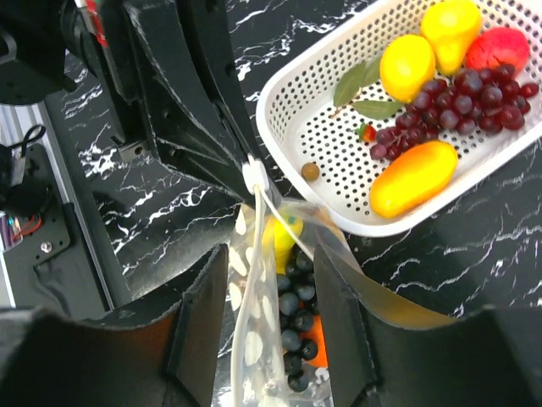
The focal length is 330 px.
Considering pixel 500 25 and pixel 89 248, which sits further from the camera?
pixel 89 248

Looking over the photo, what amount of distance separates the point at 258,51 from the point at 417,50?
9.47 inches

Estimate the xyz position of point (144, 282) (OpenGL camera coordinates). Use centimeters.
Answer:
(-17.6, -10.3, -44.8)

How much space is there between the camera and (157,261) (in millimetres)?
453

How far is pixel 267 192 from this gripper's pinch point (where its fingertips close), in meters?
0.044

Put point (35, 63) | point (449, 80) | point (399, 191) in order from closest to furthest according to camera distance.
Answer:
point (35, 63)
point (399, 191)
point (449, 80)

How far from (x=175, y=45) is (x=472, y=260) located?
387mm

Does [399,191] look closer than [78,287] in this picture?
Yes

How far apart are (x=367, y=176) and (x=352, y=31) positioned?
0.594 feet

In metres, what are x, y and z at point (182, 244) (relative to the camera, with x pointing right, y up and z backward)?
(-0.126, -0.051, -0.454)

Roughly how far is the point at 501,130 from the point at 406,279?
21.9 cm

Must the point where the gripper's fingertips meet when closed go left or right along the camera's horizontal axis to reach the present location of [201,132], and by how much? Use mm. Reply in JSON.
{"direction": "left", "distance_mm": 39}

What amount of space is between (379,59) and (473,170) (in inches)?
8.71

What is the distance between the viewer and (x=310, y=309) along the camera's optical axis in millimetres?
289

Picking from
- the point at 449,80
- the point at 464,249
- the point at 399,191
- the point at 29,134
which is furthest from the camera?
the point at 29,134

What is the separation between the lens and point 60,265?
474 millimetres

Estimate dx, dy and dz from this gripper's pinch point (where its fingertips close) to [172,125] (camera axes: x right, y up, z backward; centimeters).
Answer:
(-5.8, 6.7, -4.5)

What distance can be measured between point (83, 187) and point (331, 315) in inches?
20.17

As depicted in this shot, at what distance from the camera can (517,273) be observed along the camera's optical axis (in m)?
0.374

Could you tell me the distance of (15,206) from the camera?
0.453 m

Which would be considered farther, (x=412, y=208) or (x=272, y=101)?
(x=272, y=101)

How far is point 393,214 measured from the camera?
14.43 inches

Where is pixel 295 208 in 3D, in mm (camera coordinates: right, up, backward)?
(14, -1, -217)

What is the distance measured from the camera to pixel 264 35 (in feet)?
1.740

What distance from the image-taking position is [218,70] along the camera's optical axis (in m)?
0.175

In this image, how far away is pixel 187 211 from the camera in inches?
18.37

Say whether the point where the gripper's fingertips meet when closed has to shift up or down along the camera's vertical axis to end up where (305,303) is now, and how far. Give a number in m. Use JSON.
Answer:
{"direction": "down", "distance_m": 0.065}
